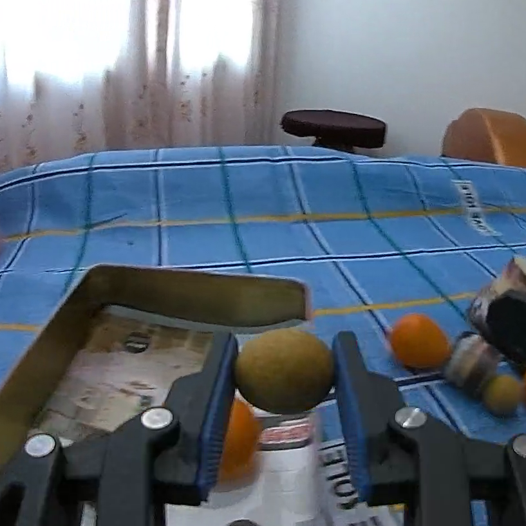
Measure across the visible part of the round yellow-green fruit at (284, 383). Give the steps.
Actual span ~ 2.5 cm
Edge pixels: (284, 328), (284, 414)
Apparent span = 414 - 328 = 86 px
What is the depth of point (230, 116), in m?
2.091
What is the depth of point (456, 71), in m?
2.167
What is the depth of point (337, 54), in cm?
235.5
